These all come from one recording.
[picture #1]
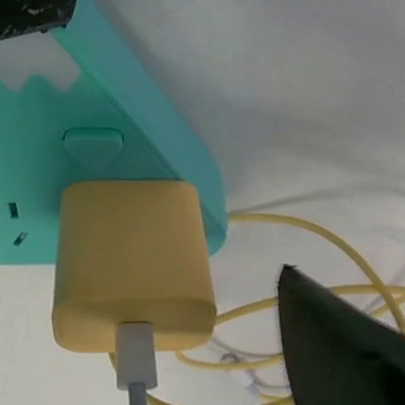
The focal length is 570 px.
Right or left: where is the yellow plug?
left
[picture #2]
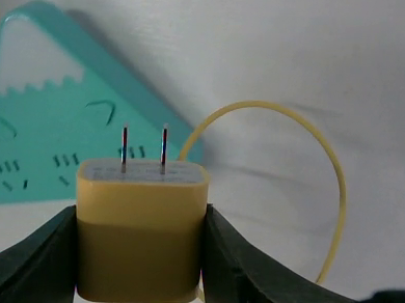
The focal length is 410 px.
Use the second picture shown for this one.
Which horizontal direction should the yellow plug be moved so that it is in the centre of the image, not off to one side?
right
